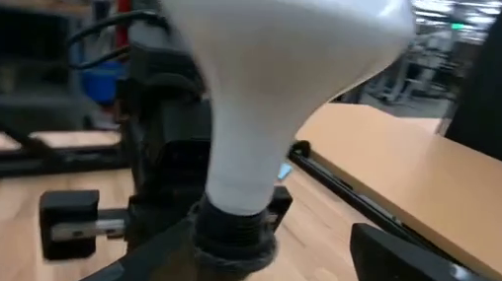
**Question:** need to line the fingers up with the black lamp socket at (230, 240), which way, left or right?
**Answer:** Looks like left.

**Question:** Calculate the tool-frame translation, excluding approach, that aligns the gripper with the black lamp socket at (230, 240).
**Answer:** You'd move 17 mm left and 29 mm down.

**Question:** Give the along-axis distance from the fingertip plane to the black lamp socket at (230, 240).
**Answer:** 41 mm more.

